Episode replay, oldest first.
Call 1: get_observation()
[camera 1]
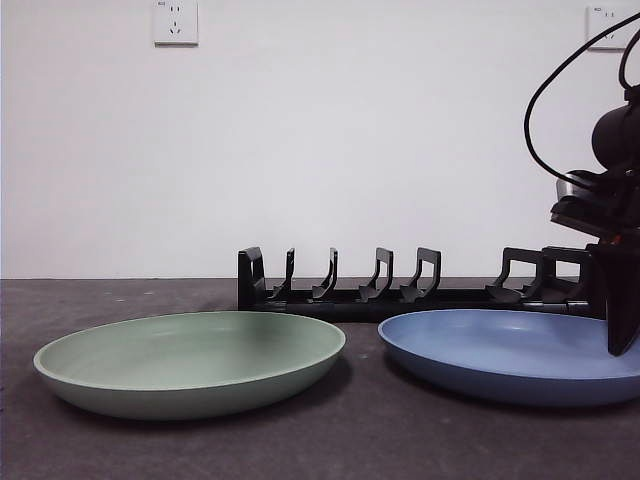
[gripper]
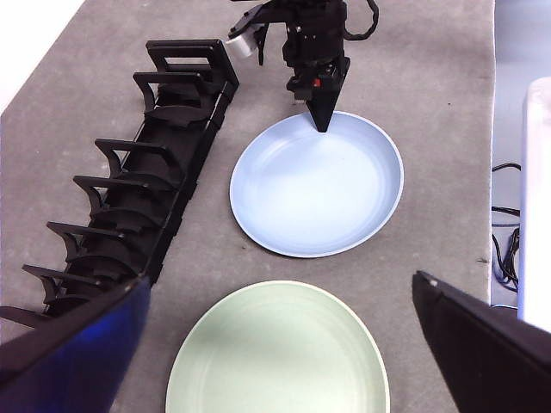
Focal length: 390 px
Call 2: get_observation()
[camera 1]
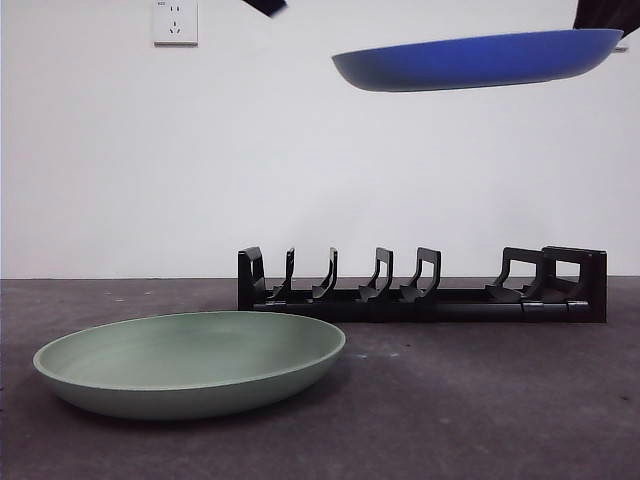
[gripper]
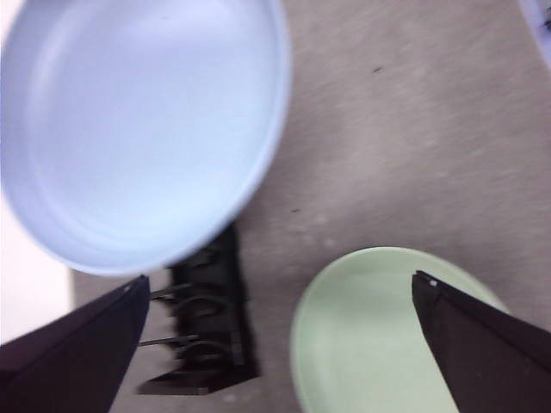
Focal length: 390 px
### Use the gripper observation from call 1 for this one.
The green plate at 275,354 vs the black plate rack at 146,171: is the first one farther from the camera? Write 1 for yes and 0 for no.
0

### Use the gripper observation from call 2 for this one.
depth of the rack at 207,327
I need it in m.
Around 0.454 m

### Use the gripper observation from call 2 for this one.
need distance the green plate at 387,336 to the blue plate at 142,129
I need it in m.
Around 0.262 m

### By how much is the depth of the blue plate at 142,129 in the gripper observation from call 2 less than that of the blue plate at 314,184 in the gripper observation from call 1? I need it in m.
0.203 m

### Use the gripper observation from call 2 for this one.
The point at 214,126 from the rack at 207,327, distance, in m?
Around 0.285 m

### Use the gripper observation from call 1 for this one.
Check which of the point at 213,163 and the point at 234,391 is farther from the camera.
The point at 213,163

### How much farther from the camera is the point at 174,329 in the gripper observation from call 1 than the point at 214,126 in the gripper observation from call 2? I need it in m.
0.177 m

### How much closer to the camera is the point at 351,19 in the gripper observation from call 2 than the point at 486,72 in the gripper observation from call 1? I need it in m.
0.092 m

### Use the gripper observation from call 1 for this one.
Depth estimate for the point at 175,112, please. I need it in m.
Around 0.554 m

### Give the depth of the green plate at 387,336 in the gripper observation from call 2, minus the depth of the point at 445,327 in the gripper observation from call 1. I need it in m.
0.235 m

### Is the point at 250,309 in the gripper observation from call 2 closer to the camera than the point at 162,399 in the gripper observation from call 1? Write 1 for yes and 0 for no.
0

